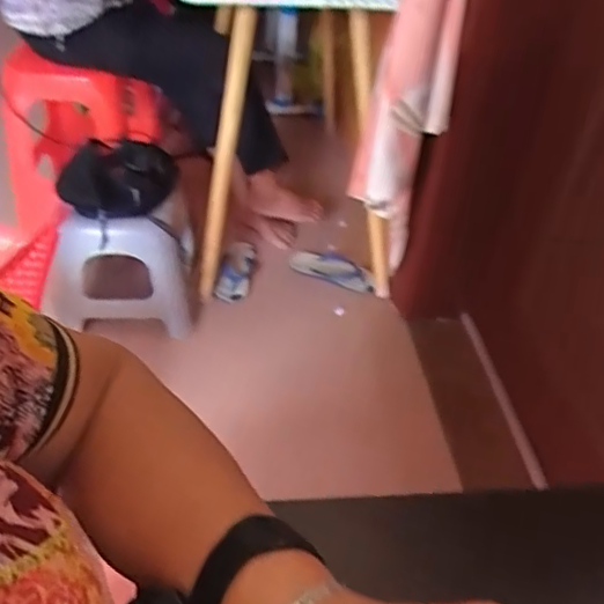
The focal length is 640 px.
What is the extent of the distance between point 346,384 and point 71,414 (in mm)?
1313

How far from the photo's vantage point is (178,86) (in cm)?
154.7

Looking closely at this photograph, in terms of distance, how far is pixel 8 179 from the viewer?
1527 mm

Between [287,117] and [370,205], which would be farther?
[287,117]

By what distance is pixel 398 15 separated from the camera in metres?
1.128

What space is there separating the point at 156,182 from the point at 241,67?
29.9 centimetres

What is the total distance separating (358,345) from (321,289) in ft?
0.602

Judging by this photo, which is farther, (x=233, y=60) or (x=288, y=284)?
(x=288, y=284)

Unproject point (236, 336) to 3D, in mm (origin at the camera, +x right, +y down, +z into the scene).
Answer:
(-169, 88, 1667)

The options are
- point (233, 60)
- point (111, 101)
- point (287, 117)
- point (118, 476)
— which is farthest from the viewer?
point (287, 117)

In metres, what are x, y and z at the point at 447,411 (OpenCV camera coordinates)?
(0.393, 0.296, 1.741)

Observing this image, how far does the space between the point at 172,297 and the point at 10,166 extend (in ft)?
1.705

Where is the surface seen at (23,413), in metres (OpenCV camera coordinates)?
(-0.131, 0.053, 0.304)

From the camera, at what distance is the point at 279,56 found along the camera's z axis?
2.196 metres

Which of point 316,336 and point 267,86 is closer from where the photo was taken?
point 316,336

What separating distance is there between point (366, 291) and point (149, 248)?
1.979ft

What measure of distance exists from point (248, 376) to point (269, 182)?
20.82 inches

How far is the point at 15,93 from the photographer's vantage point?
1438 millimetres

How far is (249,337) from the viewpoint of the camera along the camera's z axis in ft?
5.462

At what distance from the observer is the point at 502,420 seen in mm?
1651

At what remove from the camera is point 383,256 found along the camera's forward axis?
1.584 m

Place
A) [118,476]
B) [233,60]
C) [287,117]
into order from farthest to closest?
1. [287,117]
2. [233,60]
3. [118,476]

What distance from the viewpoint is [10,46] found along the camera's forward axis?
140.7 centimetres
